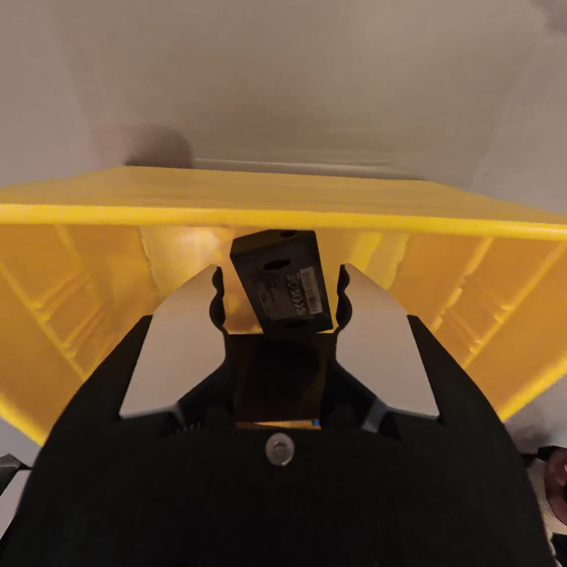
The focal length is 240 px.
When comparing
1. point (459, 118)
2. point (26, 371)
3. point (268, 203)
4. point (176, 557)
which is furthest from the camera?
point (459, 118)

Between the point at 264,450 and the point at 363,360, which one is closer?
the point at 264,450

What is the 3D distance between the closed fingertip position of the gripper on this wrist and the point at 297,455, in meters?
0.105

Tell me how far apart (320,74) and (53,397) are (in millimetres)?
192

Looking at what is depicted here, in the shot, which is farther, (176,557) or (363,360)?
(363,360)

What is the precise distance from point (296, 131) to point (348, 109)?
0.029 m

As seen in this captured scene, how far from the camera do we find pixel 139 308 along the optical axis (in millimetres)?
161

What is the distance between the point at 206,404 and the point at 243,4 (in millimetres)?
158

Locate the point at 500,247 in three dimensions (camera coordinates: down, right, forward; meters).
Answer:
(-0.017, 0.101, 0.110)

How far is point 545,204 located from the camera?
0.535 feet

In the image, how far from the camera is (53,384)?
10.1 cm

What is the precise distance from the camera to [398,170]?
14.5 cm

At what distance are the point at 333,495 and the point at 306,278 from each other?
119mm

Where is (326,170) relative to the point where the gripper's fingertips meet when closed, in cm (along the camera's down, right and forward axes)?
(-5.8, 2.7, 0.0)

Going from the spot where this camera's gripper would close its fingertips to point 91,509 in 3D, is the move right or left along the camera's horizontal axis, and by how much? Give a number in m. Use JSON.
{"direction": "left", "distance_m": 0.032}

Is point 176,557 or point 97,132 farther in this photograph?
point 97,132

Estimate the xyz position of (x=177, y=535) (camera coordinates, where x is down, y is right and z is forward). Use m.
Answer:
(0.041, -0.017, 0.039)

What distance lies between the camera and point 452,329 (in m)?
0.138

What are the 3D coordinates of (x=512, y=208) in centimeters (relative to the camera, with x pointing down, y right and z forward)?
(-2.5, 7.6, 7.9)

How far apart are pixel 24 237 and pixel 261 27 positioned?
0.130 m

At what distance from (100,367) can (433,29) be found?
0.192 meters

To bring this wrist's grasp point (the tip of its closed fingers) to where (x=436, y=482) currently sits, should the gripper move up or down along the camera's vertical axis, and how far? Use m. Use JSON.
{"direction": "down", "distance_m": 0.047}

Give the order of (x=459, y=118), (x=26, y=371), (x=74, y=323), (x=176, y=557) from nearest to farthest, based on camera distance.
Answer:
(x=176, y=557) < (x=26, y=371) < (x=74, y=323) < (x=459, y=118)

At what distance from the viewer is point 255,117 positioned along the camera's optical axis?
0.410 feet

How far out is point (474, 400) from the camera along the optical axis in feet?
0.202

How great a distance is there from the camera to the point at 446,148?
0.458ft

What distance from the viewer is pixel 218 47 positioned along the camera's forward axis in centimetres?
10.9
